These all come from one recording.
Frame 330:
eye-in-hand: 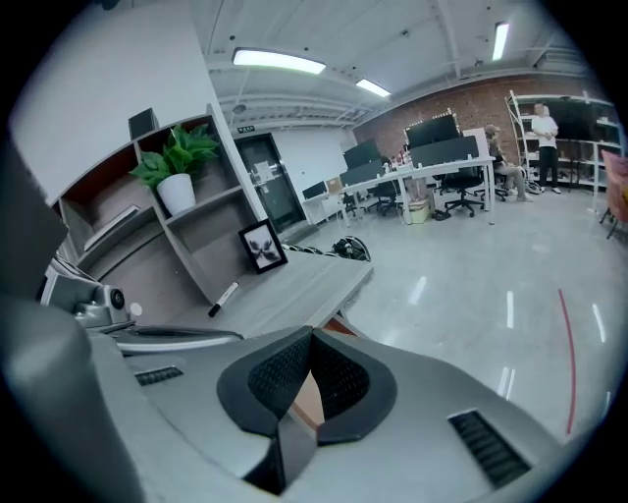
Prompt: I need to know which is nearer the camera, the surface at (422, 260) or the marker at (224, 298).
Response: marker at (224, 298)

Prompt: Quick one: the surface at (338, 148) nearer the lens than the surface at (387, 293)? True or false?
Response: false

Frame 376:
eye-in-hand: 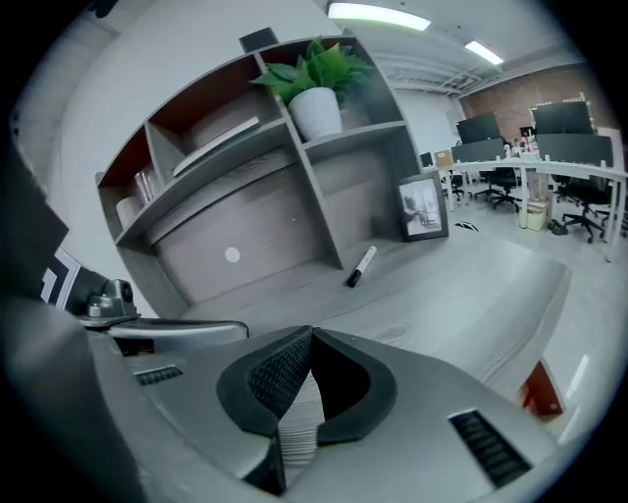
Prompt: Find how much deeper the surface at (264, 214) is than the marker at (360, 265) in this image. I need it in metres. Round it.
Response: 0.1

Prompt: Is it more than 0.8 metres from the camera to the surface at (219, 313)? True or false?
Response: false

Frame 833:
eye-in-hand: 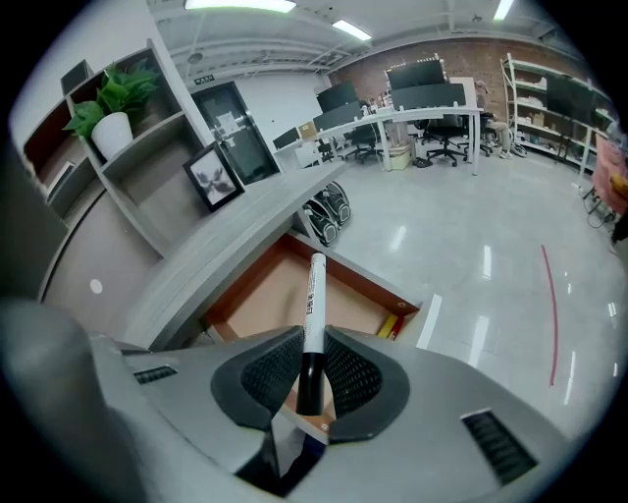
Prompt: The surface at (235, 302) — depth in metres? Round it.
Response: 0.2

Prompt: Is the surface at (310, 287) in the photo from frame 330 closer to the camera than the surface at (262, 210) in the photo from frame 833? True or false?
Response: false

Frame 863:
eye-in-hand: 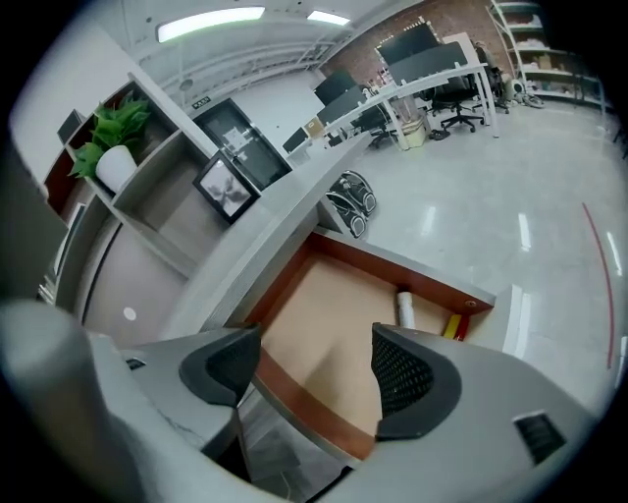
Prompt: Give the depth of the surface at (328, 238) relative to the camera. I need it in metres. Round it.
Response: 0.2

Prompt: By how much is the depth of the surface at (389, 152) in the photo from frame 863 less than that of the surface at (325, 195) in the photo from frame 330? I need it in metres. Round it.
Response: 1.1

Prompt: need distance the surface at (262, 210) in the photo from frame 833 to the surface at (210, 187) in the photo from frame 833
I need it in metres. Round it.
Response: 0.3

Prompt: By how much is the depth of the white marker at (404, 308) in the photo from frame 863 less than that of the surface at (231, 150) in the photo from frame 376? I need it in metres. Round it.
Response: 0.1

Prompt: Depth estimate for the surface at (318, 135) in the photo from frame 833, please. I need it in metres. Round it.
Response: 2.0

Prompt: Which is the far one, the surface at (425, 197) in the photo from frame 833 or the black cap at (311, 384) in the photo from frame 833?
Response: surface at (425, 197) in the photo from frame 833

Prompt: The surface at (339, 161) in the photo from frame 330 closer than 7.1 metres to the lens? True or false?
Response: true

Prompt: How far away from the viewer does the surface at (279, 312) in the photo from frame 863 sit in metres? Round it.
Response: 0.2

